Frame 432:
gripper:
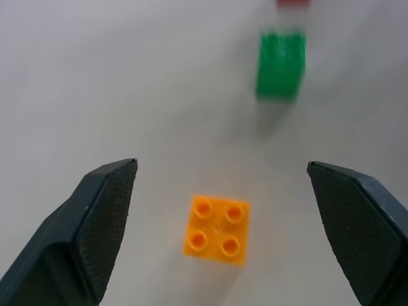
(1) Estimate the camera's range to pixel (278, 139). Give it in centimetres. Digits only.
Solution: 17.5
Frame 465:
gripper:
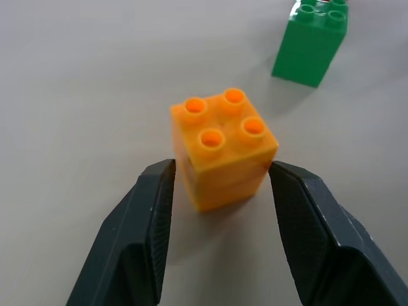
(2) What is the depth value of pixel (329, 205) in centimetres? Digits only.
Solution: 6.5
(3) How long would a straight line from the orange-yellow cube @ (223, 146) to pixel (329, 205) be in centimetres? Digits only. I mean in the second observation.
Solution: 3.5
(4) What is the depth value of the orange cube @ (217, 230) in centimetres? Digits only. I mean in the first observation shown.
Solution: 13.6
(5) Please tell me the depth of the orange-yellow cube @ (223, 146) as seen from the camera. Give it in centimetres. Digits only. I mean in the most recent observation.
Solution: 8.3
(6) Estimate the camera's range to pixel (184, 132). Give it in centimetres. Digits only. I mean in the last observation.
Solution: 9.0
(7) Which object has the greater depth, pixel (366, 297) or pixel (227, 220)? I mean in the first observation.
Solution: pixel (227, 220)
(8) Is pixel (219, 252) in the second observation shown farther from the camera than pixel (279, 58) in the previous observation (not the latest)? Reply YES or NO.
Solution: NO.
